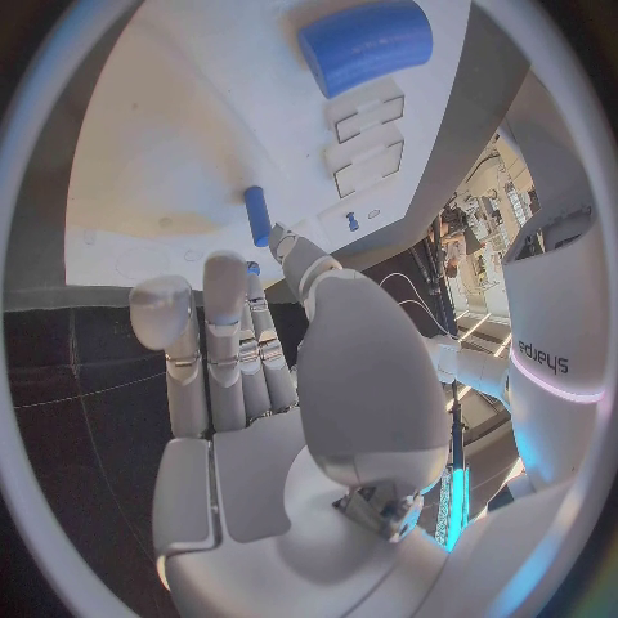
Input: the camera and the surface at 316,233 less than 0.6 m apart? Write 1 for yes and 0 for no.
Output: 1
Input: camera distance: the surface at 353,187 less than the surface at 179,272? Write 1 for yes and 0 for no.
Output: 1
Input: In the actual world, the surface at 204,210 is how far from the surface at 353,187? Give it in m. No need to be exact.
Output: 0.14 m
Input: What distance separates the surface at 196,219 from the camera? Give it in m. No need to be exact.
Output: 0.14 m
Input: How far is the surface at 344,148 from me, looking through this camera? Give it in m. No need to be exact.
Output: 0.11 m
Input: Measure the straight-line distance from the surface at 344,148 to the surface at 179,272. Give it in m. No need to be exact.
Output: 0.23 m
